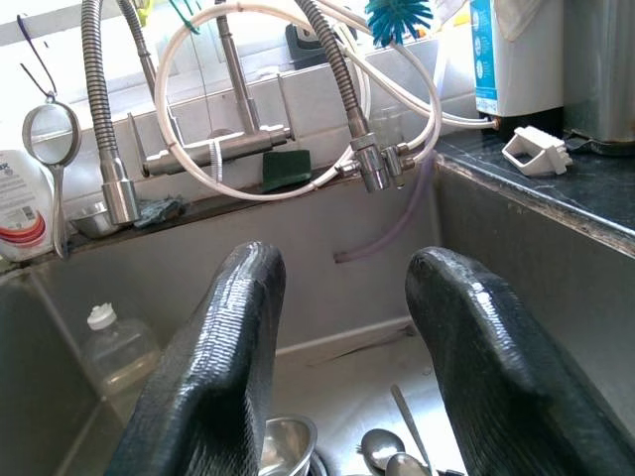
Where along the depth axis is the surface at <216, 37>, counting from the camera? 0.45m.
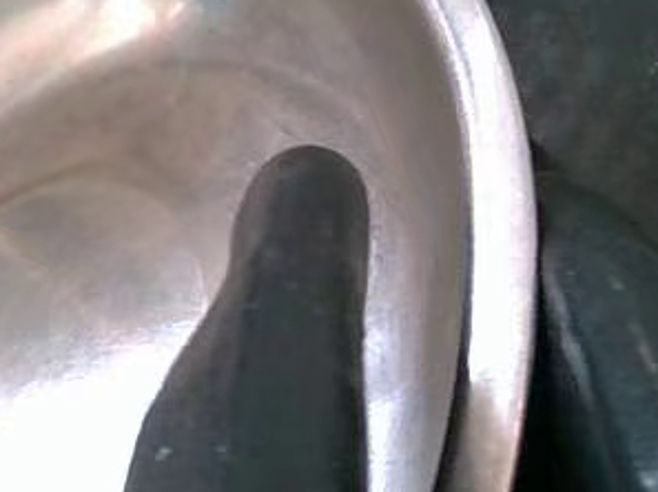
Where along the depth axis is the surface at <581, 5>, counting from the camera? 0.13m.
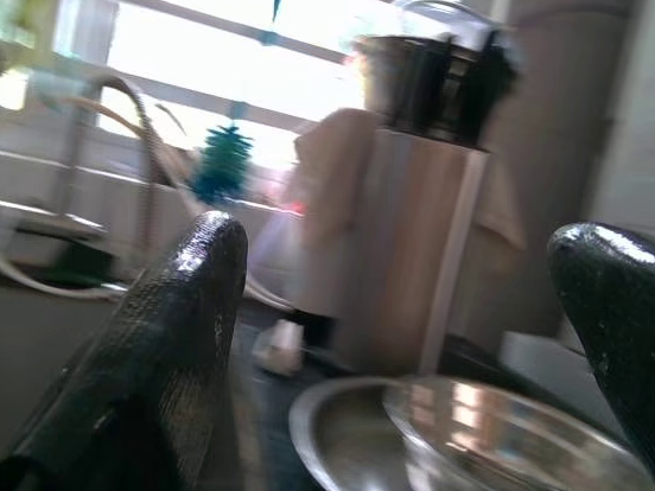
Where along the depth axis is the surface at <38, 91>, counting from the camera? 0.51m.
